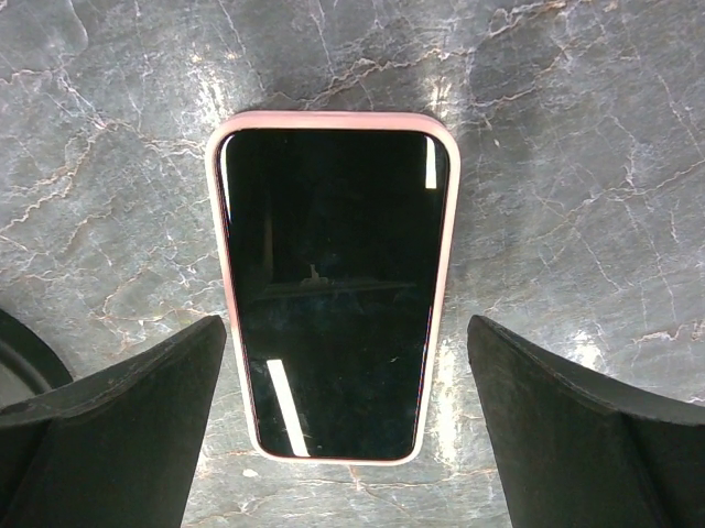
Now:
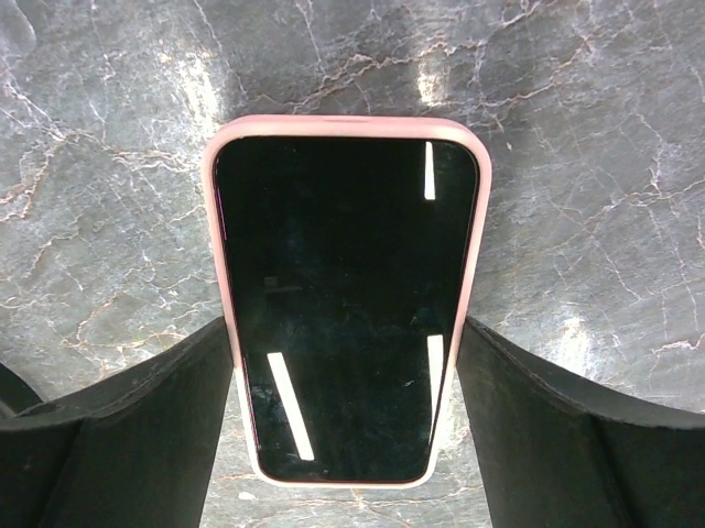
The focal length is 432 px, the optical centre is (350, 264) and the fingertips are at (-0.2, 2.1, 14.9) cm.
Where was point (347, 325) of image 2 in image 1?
[335, 303]
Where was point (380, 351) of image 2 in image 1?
[366, 328]
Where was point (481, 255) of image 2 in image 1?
[472, 243]
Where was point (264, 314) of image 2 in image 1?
[261, 293]
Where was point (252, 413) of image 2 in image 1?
[251, 388]
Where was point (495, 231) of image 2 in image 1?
[484, 221]
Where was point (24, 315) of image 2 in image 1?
[58, 287]
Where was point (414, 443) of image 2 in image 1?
[402, 420]
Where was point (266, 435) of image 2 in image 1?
[264, 409]
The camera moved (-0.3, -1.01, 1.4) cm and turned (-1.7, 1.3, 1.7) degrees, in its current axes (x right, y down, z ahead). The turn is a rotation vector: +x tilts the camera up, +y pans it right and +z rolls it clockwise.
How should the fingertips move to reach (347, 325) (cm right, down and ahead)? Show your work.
Match in image 1: (335, 303)
Lens distortion: small
Without the rotation = (335, 303) rotated by (1.7, -1.3, -1.7) degrees = (326, 291)
Disparity in y = 291 − 325 = -34 px
Pixels from centre = 291 − 264 = 27 px
Depth = (focal length × move down − pixels from centre × move ahead) ÷ disparity = (432 × (-1.01) − 27 × 1.4) ÷ (-34) = (-436.32 − 37.8) ÷ (-34) = -474.12 ÷ (-34) = 13.9 cm
Right of the camera = (x − centre x) × depth ÷ focal length = (347 − 350) × 13.9 ÷ 432 = -0.1 cm
Down from the camera = (y − centre y) × depth ÷ focal length = (325 − 264) × 13.9 ÷ 432 = 2.0 cm
From the fingertips = (right, down, depth) − fingertips = (-0.1, 2.0, 13.9) − (-0.2, 2.1, 14.9) = (0.1, -0.1, -1.0) cm
Between the fingers? yes
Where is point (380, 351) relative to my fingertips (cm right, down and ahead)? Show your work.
Match in image 1: (366, 328)
Lens distortion: small
Without the rotation = (366, 328) rotated by (1.7, -1.3, -1.7) degrees = (358, 315)
Disparity in y = 315 − 351 = -36 px
Pixels from centre = 315 − 264 = 51 px
Depth = (focal length × move down − pixels from centre × move ahead) ÷ disparity = (432 × (-1.01) − 51 × 1.4) ÷ (-36) = (-436.32 − 71.4) ÷ (-36) = -507.72 ÷ (-36) = 14.1 cm
Right of the camera = (x − centre x) × depth ÷ focal length = (380 − 350) × 14.1 ÷ 432 = 1.0 cm
Down from the camera = (y − centre y) × depth ÷ focal length = (351 − 264) × 14.1 ÷ 432 = 2.8 cm
From the fingertips = (right, down, depth) − fingertips = (1.0, 2.8, 14.1) − (-0.2, 2.1, 14.9) = (1.2, 0.7, -0.8) cm
Between the fingers? yes
